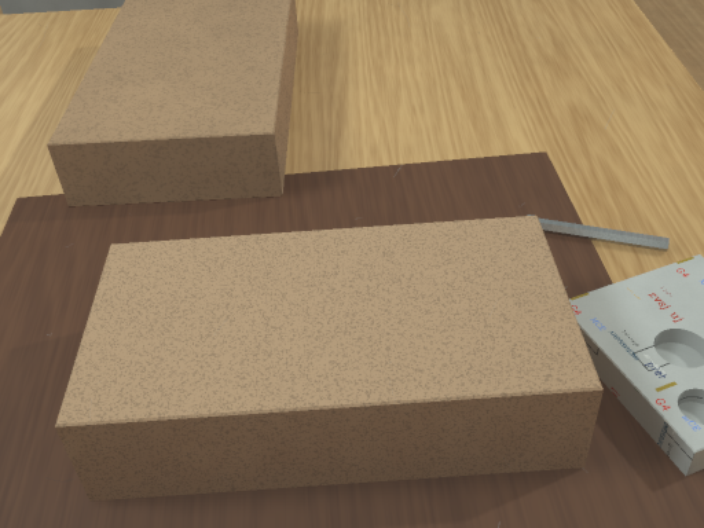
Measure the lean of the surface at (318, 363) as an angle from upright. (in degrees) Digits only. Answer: 90
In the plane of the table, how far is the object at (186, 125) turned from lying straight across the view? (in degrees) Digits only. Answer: 89
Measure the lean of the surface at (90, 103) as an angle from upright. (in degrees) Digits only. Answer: 90
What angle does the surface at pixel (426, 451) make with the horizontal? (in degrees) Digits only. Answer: 90
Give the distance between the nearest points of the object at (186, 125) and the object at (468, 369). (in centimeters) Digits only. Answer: 9.2
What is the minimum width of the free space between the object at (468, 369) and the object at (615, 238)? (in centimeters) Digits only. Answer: 2.6
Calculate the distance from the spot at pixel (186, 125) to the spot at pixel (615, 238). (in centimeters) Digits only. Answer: 23.4
